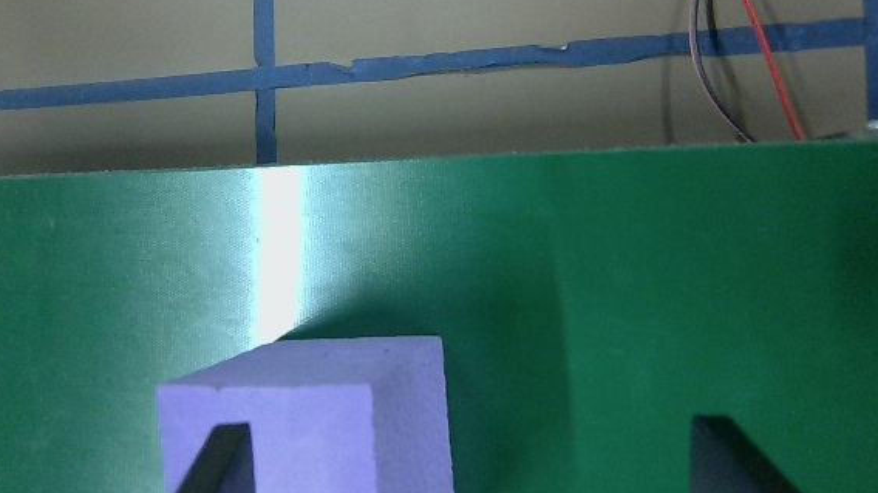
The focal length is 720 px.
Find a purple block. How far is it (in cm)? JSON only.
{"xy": [313, 438], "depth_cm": 17.5}
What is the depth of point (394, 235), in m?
0.223
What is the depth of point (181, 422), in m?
0.191
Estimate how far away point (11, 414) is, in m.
0.270
